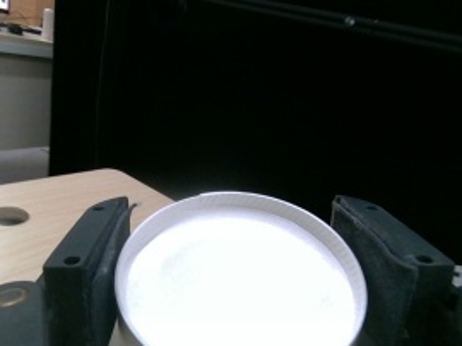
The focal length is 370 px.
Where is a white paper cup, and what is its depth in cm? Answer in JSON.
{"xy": [242, 286], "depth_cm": 8.2}
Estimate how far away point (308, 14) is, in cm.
101.2
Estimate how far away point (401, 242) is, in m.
0.079
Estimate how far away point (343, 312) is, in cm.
7.7
